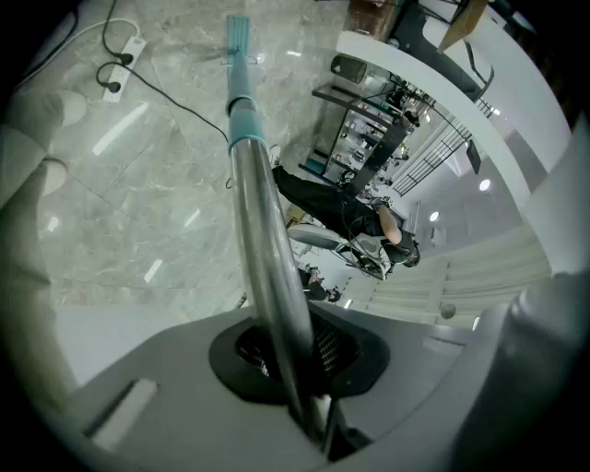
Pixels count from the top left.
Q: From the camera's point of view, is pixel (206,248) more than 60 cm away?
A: yep
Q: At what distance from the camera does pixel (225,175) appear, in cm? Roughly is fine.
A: 82
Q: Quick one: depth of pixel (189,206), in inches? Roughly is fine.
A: 28
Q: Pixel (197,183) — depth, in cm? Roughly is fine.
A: 67
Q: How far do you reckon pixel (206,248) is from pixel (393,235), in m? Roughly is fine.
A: 1.50
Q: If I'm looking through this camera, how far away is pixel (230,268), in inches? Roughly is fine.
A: 74
